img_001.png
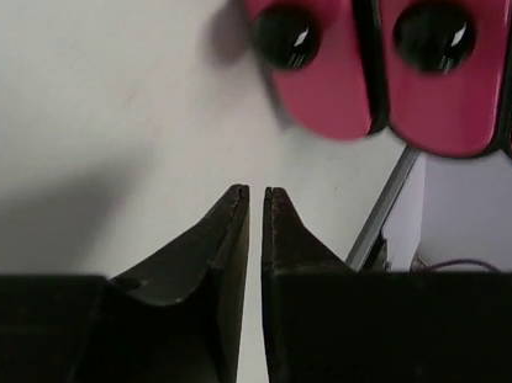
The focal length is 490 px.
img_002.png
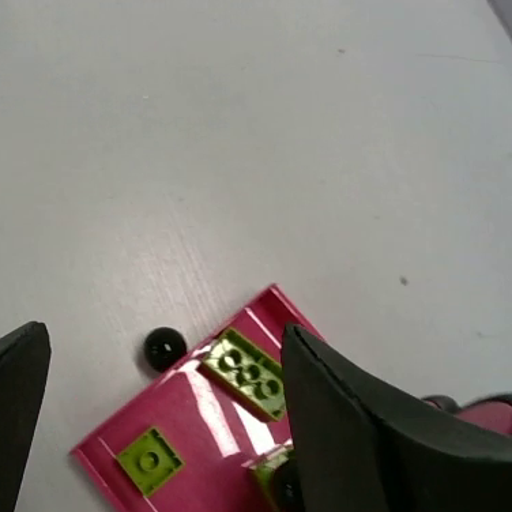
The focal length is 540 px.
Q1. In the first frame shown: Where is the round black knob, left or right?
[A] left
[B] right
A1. [B] right

